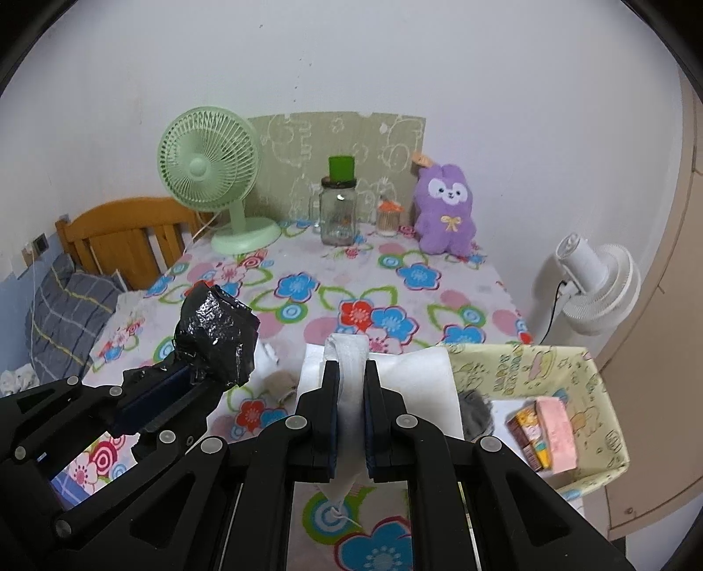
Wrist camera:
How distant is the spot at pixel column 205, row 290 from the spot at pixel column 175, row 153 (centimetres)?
About 42.8 centimetres.
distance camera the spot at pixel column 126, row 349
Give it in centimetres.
About 32.2 centimetres.
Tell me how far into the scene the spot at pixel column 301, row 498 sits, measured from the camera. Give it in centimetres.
About 20.0 centimetres.
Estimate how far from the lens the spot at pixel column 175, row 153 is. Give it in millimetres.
About 359 millimetres.
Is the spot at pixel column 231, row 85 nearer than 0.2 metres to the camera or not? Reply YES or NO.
NO.
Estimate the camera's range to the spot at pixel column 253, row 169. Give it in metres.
About 0.426 metres.
